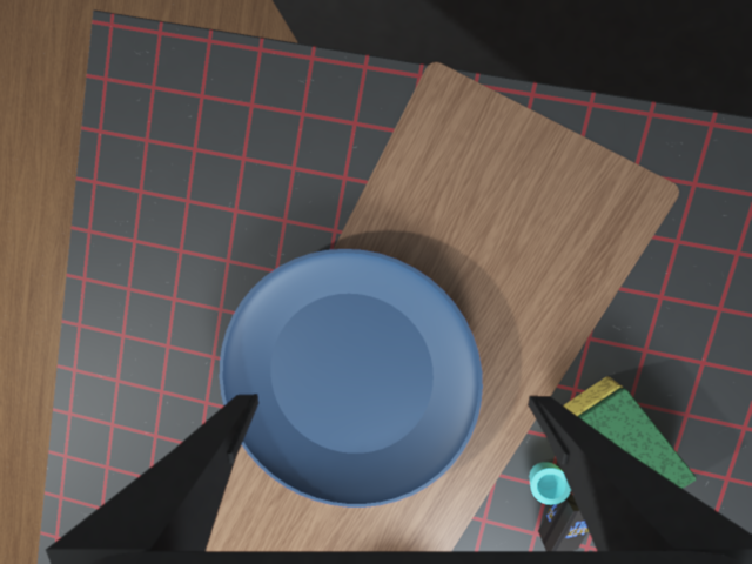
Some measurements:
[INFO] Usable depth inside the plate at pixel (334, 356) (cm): 2.1 cm
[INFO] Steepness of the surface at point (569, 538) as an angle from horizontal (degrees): 37°
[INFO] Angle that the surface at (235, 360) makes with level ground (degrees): 32°
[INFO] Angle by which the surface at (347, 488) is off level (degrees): 30°
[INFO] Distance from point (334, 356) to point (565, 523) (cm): 24.7 cm
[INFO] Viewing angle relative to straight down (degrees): 9°
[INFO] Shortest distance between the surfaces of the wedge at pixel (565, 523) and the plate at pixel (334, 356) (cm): 10.3 cm
